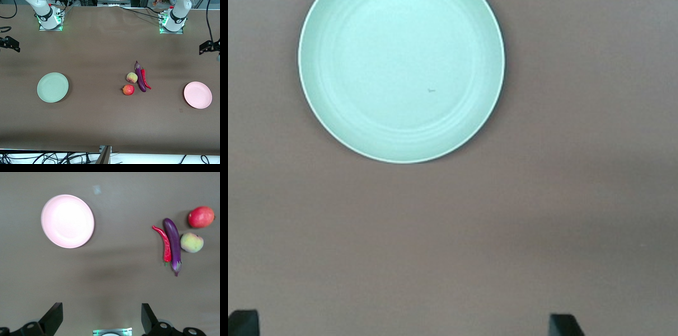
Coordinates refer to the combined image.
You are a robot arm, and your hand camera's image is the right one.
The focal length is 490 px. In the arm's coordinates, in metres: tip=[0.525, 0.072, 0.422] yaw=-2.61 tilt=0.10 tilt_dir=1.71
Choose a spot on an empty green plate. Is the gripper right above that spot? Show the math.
Empty green plate: pixel (402, 57)
Going straight down, the gripper lands at: (441, 123)
Error right in the image ≈ -0.043 m
Error up in the image ≈ 0.075 m
Image right, in the arm's axes = (cos(yaw), sin(yaw)) = (cos(-2.61), sin(-2.61)) = (-0.862, -0.507)
Image up, in the arm's axes = (-sin(yaw), cos(yaw)) = (0.507, -0.862)
Move = error right × image right + error up × image up = -0.043 × (-0.862, -0.507) + 0.075 × (0.507, -0.862) = (0.075, -0.043) m
New position = tip + move = (0.525, 0.072) + (0.075, -0.043) = (0.600, 0.029) m
Length of the move = √(0.075² + (-0.043)²) = 0.086 m
Lined up (within 0.02 m)? 0.086 ≥ 0.02, so no
